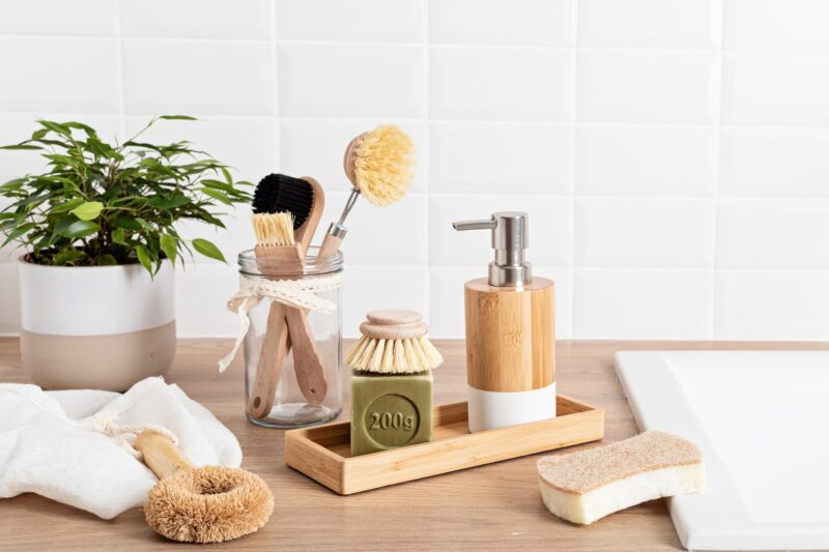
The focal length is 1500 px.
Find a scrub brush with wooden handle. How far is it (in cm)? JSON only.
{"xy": [277, 321], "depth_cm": 124.8}
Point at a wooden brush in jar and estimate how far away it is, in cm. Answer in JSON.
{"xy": [281, 315], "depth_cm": 124.7}
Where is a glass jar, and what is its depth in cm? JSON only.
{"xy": [272, 343], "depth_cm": 125.1}
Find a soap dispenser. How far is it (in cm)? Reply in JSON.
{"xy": [508, 331], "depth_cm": 118.5}
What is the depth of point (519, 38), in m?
1.542
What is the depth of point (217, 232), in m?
1.572
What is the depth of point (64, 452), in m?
1.123
